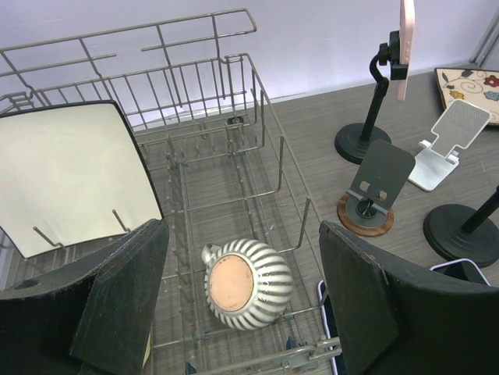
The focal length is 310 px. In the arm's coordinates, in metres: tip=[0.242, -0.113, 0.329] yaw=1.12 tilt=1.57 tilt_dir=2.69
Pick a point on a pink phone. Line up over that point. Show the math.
Pink phone: at (408, 15)
Spot straight below the gripper: (257, 359)
Offset right in the image ≈ 0.205 m
Offset up in the image ≈ 0.334 m
Image right, in the arm's axes = (cos(yaw), sin(yaw)) = (cos(1.12), sin(1.12)) = (0.436, 0.900)
Image up, in the arm's axes = (-sin(yaw), cos(yaw)) = (-0.900, 0.436)
Move = offset right · image right + offset up · image up = 0.205 · (0.436, 0.900) + 0.334 · (-0.900, 0.436) = (-0.211, 0.330) m
Goal = tip + move = (0.242, -0.113) + (-0.211, 0.330) = (0.031, 0.217) m
Distance to move = √((-0.211)² + 0.330²) = 0.392 m
Already lined up (within 0.02 m)? 0.392 ≥ 0.02, so no
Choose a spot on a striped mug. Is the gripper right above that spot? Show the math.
Striped mug: at (248, 280)
Spot straight below the gripper: (257, 359)
Offset right in the image ≈ -0.006 m
Offset up in the image ≈ 0.049 m
Image right, in the arm's axes = (cos(yaw), sin(yaw)) = (cos(1.12), sin(1.12)) = (0.436, 0.900)
Image up, in the arm's axes = (-sin(yaw), cos(yaw)) = (-0.900, 0.436)
Move = offset right · image right + offset up · image up = -0.006 · (0.436, 0.900) + 0.049 · (-0.900, 0.436) = (-0.047, 0.016) m
Goal = tip + move = (0.242, -0.113) + (-0.047, 0.016) = (0.195, -0.097) m
Distance to move = √((-0.047)² + 0.016²) = 0.050 m
Lined up (within 0.02 m)? 0.050 ≥ 0.02, so no
